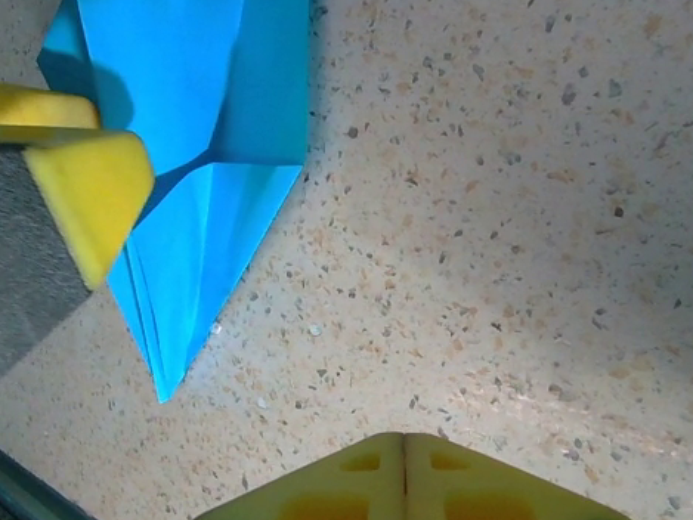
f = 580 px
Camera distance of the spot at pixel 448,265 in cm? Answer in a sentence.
Its depth is about 14.8 centimeters.
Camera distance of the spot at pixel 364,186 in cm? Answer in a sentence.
Its depth is about 16.4 centimeters.
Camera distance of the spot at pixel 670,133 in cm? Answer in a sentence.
Its depth is about 10.9 centimeters.
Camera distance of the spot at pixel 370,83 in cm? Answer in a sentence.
Its depth is about 15.8 centimeters.
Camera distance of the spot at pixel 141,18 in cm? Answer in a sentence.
Its depth is about 17.8 centimeters.
